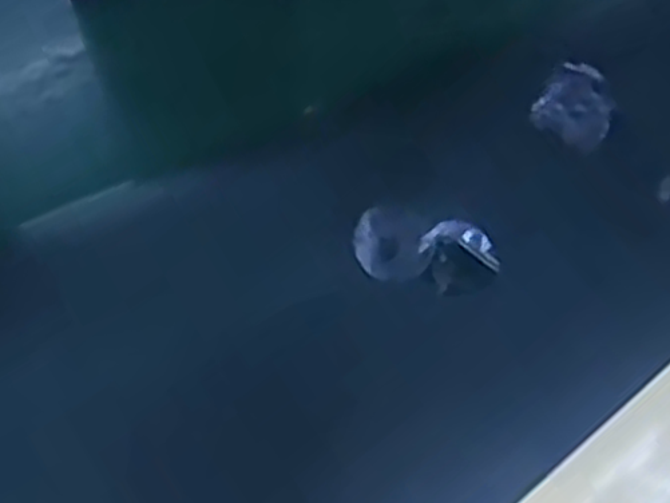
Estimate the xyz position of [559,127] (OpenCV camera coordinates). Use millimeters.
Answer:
(72, -40, 299)

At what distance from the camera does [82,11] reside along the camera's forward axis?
33.2cm

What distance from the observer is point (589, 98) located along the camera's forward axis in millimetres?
303

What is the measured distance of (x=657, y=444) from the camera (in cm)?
26.4

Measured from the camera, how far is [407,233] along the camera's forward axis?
0.283 metres

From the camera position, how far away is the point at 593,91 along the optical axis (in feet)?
0.995

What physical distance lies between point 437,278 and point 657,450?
0.077 m

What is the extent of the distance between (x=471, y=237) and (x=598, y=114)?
62mm

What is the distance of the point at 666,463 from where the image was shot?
10.32 inches

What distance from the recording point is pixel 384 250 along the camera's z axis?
0.280m

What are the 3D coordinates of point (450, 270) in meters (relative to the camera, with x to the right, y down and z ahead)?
(0.034, 0.006, 0.275)

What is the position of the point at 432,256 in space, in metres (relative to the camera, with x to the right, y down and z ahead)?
(0.029, 0.001, 0.280)

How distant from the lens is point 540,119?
0.300m

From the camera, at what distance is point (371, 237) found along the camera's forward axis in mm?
280
